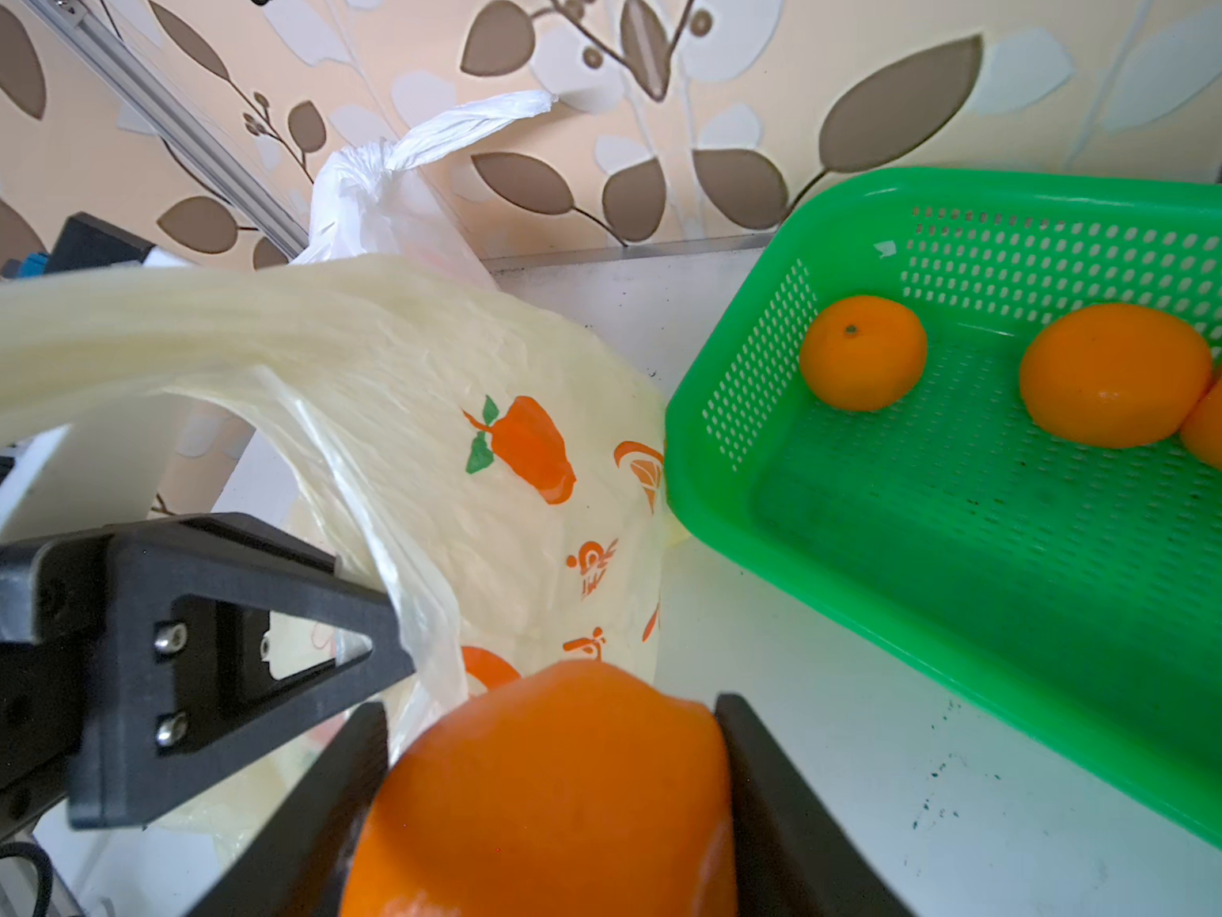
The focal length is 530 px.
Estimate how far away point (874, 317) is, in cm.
35.3
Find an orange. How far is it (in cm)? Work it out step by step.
Location: (555, 803)
Edge pixels: (381, 788), (729, 788)
Size in pixels = 729 - 381 = 348 px
Physical size ~ 5.2 cm
Depth = focal length * physical size / size in pixels = 530 * 5.2 / 348 = 7.9 cm
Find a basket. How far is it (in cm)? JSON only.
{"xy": [1072, 578], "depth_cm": 28.9}
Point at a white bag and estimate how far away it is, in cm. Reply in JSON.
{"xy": [376, 212], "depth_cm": 43.2}
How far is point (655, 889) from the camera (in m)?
0.068
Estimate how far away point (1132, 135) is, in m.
0.355
